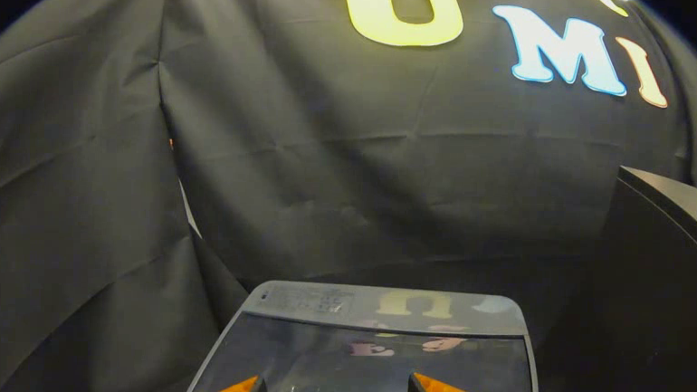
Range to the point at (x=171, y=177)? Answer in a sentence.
From where the picture was taken, the point at (x=171, y=177) is about 0.616 m away.
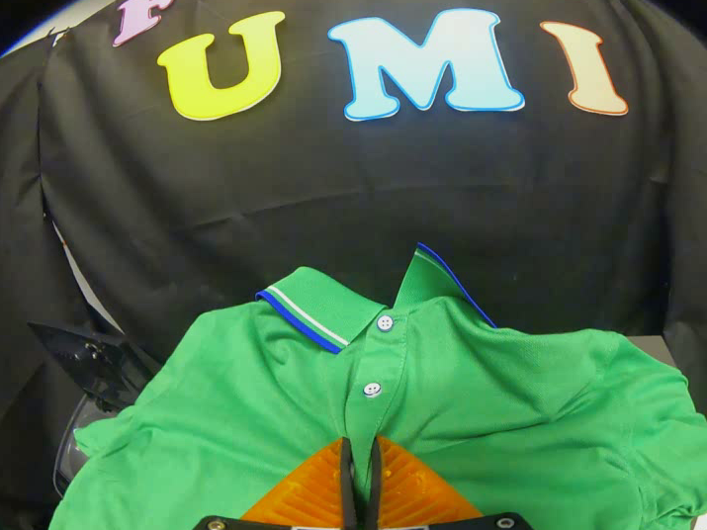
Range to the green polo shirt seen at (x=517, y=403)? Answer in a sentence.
From where the picture was taken, the green polo shirt seen at (x=517, y=403) is about 0.148 m away.
